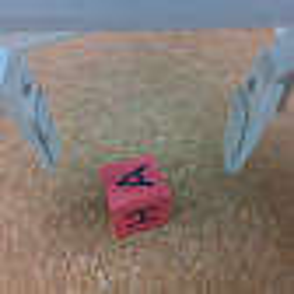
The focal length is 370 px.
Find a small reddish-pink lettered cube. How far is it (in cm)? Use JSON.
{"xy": [138, 194], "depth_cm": 21.5}
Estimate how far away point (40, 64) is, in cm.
35.6
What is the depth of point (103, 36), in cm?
39.1
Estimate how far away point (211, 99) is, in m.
0.33
